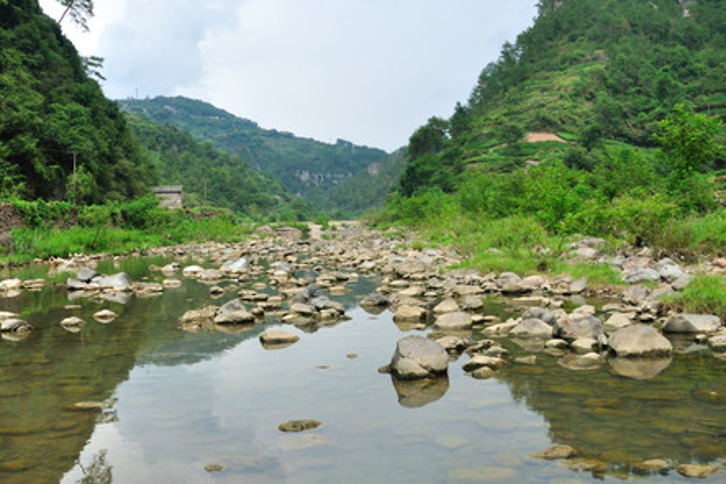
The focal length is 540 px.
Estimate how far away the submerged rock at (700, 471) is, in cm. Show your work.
Edges: (676, 469), (718, 471)
Real size ≈ 31.9 cm
Size in the image = √((718 − 676)² + (471 − 469)²) = 42 px
Depth = focal length × real size ÷ size in the image = 540 × 31.9 ÷ 42 = 410.1 cm
